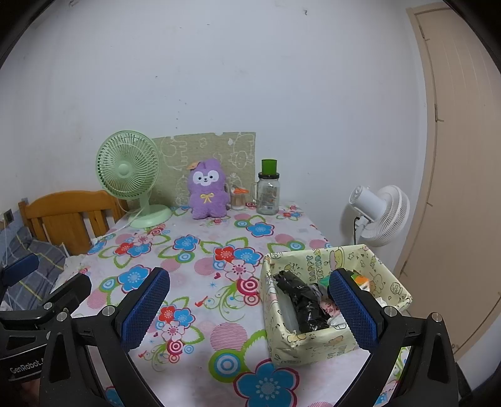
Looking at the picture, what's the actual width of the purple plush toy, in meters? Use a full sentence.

The purple plush toy is approximately 0.123 m in width.

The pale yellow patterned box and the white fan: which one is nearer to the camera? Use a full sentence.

Of the pale yellow patterned box and the white fan, the one in front from the camera's view is the pale yellow patterned box.

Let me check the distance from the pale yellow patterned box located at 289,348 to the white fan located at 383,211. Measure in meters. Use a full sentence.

The vector from the pale yellow patterned box located at 289,348 to the white fan located at 383,211 has a length of 0.739 m.

